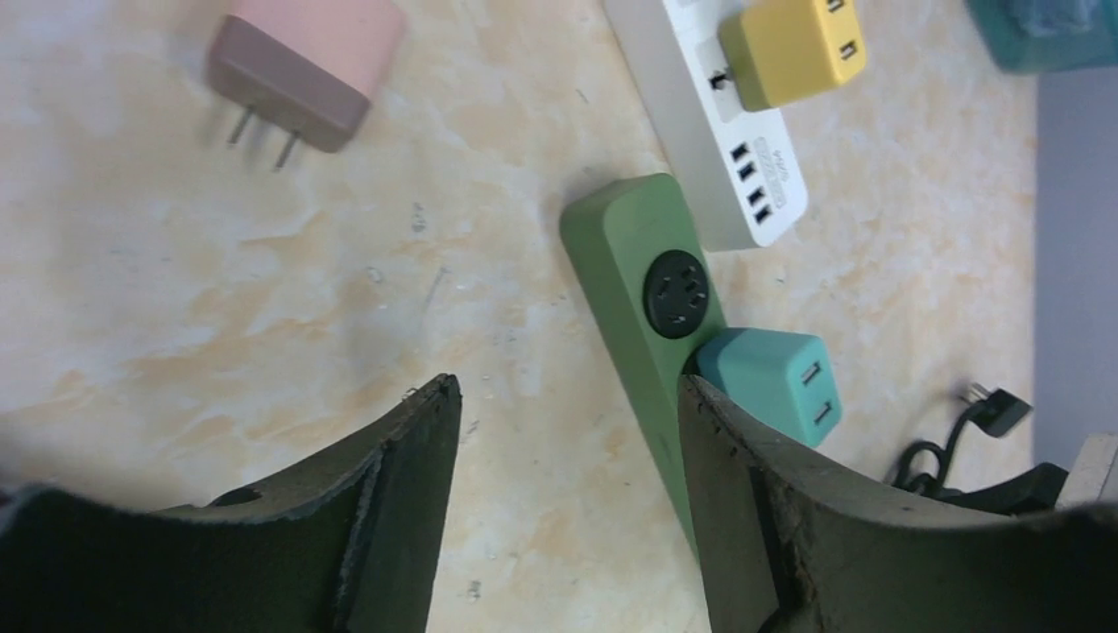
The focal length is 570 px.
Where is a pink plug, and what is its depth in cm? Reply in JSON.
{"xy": [303, 74], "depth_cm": 15.6}
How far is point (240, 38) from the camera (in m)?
0.148
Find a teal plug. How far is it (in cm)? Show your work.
Location: (771, 383)
Edge pixels: (723, 331), (840, 416)
Size in pixels = sqrt((840 - 723)^2 + (416 - 331)^2) = 145 px
Real size ≈ 5.6 cm
Distance = focal length * real size / size in pixels = 570 * 5.6 / 145 = 22.0 cm
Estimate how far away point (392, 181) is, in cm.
19.8
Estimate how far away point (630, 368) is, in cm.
24.6
